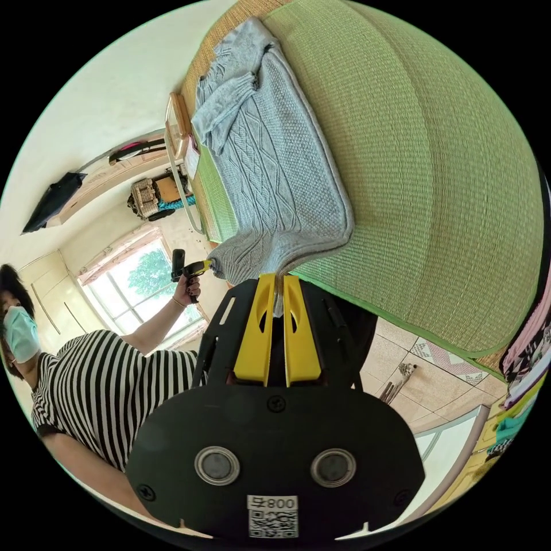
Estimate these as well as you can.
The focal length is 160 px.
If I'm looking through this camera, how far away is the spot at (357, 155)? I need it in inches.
8 in.
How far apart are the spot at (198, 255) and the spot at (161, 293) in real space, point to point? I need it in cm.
I'd say 134 cm.
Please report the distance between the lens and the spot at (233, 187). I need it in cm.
54 cm, roughly.
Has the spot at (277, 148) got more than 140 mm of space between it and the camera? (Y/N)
Y
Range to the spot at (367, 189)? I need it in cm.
The camera is 22 cm from the spot at (367, 189).
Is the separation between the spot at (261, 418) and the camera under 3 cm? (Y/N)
N
